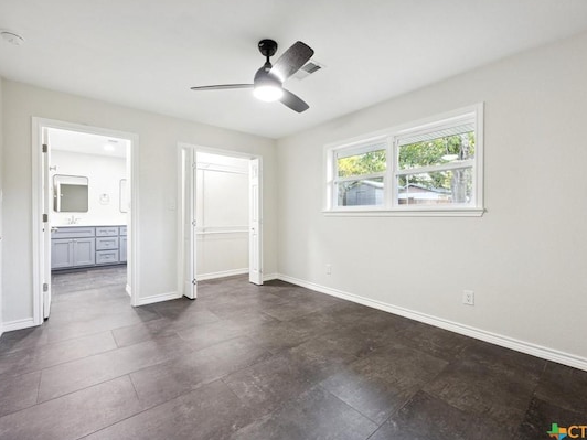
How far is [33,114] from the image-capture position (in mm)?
2897

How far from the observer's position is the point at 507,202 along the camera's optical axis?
2473 mm

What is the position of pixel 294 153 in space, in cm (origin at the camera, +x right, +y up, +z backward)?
(1, 109, -469)

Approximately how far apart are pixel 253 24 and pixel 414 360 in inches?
110

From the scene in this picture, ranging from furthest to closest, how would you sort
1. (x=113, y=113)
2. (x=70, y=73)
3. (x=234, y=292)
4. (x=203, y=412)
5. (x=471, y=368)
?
(x=234, y=292)
(x=113, y=113)
(x=70, y=73)
(x=471, y=368)
(x=203, y=412)

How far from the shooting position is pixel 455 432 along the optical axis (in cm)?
150

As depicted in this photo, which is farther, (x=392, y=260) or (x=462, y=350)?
(x=392, y=260)

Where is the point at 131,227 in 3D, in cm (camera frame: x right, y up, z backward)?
(-206, -10, -360)

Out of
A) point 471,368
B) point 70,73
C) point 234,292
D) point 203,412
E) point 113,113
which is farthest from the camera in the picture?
point 234,292

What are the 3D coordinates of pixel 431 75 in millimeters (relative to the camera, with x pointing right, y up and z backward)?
(1322, 1382, -2747)

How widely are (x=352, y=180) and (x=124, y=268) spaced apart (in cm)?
500

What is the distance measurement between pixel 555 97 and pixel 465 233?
4.08 ft

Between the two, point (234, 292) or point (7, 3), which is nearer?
point (7, 3)

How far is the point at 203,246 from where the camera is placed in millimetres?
5130

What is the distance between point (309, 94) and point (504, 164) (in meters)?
2.01

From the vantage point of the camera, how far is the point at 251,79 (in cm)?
281

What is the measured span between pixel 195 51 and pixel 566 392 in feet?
11.8

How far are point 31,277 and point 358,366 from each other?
10.8 feet

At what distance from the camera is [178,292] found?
12.7 feet

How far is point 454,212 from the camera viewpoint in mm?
2775

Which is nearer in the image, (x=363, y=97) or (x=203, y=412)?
(x=203, y=412)

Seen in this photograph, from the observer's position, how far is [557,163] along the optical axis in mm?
2229

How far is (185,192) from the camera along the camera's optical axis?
12.8ft
